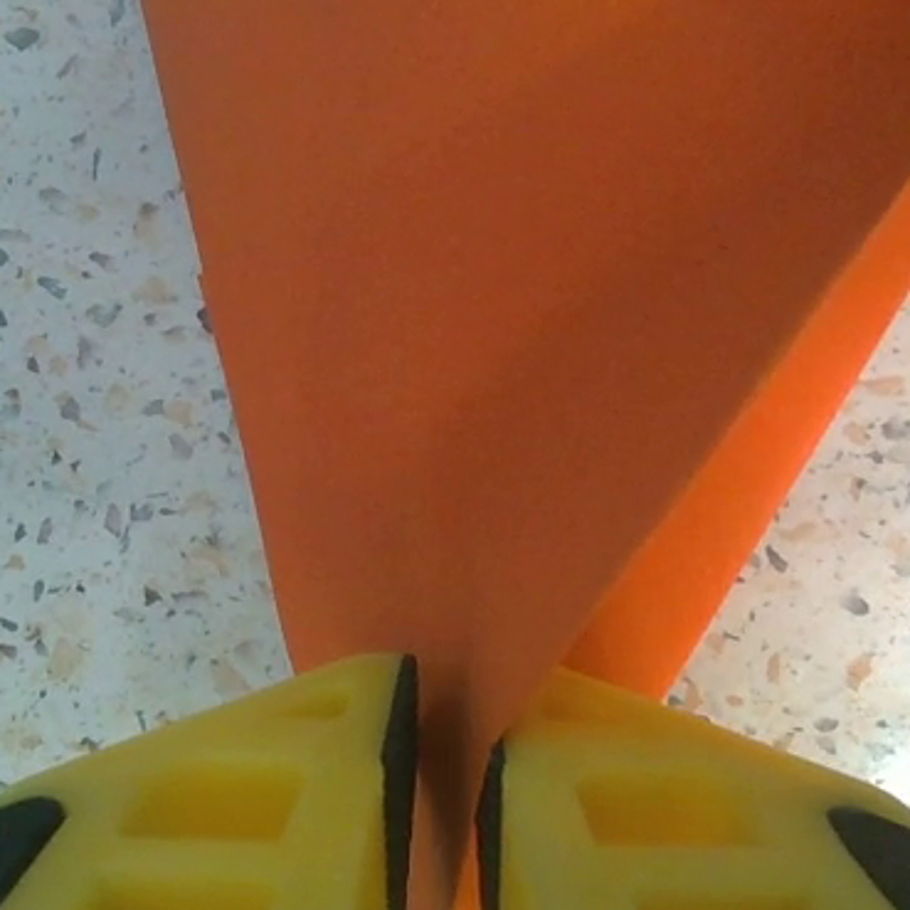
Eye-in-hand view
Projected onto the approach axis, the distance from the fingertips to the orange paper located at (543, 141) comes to 30 millimetres.
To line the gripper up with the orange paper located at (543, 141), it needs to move 10 millimetres to the right.
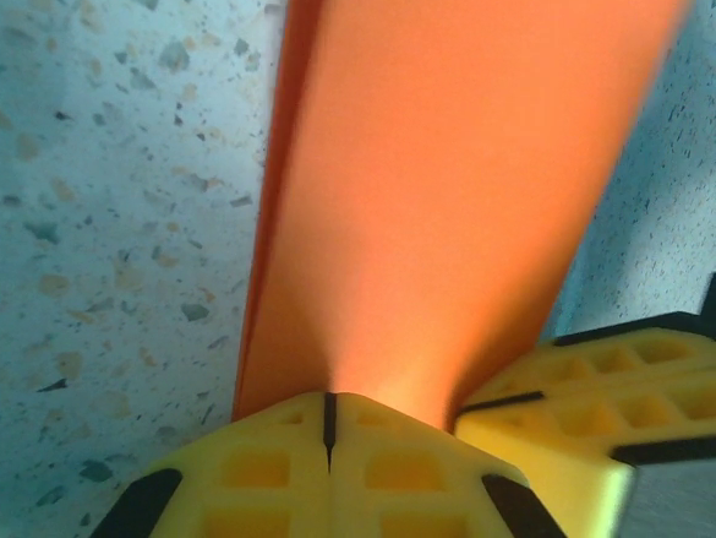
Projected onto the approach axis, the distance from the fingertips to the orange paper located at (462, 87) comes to 26 millimetres.
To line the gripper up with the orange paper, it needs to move 24 millimetres to the right.
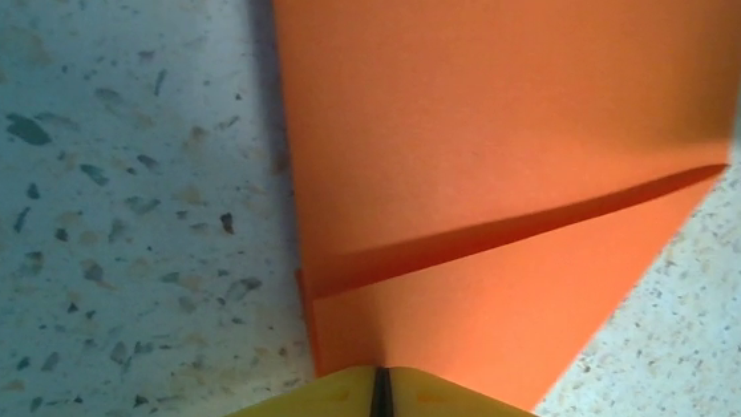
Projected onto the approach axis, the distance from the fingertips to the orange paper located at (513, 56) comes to 27 millimetres.
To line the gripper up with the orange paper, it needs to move 23 millimetres to the right.
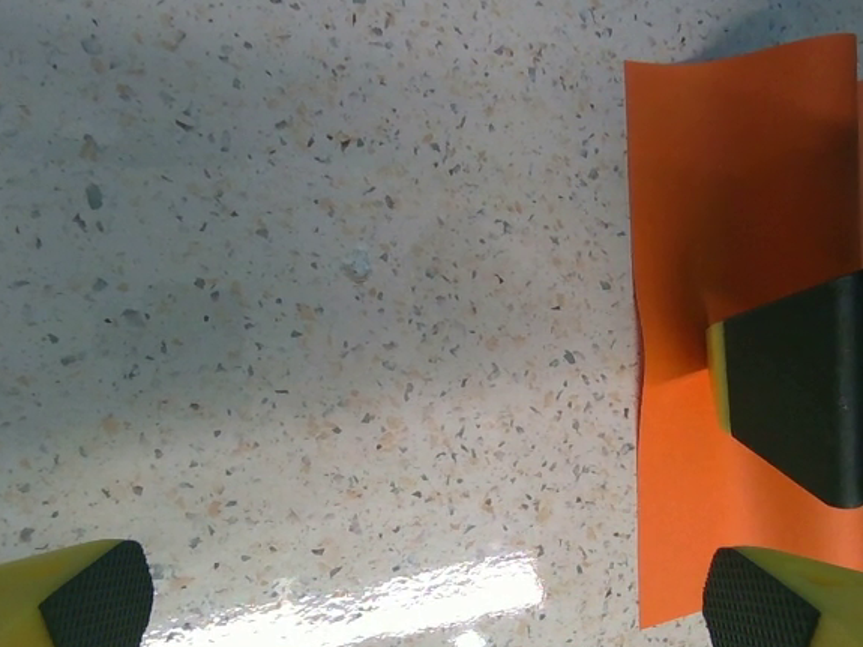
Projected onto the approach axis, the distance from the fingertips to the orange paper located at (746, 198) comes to 143 millimetres.
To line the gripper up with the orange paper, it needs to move 112 millimetres to the right.
